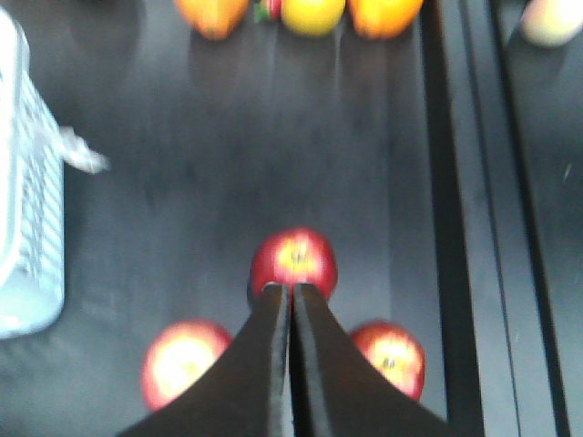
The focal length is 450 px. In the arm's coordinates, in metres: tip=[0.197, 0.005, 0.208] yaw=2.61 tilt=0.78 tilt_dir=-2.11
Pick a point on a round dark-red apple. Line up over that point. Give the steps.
Round dark-red apple: at (293, 255)
Going straight down, the gripper lands at: (281, 375)
Gap right in the picture ≈ 0.007 m
Gap up in the picture ≈ 0.085 m
Picture right, in the arm's axes = (cos(yaw), sin(yaw)) = (cos(2.61), sin(2.61)) = (-0.862, 0.507)
Picture up, in the arm's axes = (-sin(yaw), cos(yaw)) = (-0.507, -0.862)
Move = gap right × picture right + gap up × picture up = 0.007 × (-0.862, 0.507) + 0.085 × (-0.507, -0.862) = (-0.049, -0.070) m
Goal = tip + move = (0.197, 0.005) + (-0.049, -0.070) = (0.148, -0.065) m
Length of the move = √((-0.049)² + (-0.070)²) = 0.085 m
Lined up already (within 0.02 m)? 0.085 ≥ 0.02, so no
